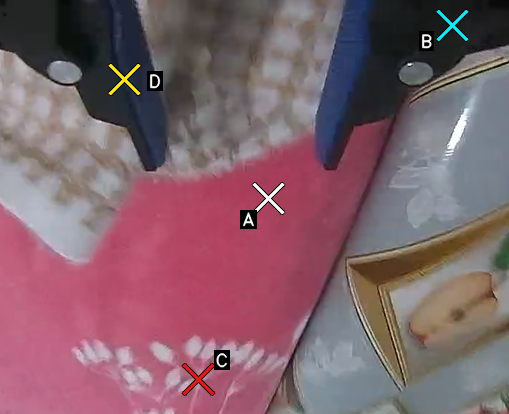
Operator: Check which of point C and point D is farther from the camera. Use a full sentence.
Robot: Given point C and point D, the farther one from the lens is point C.
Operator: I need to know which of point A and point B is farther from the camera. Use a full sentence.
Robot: Given point A and point B, the farther one from the lens is point A.
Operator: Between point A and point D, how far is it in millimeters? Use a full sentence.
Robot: Taking depth into account, point D and point A are 127 mm apart.
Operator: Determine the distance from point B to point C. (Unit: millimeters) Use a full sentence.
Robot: The 3D distance between point B and point C comes to 279 mm.
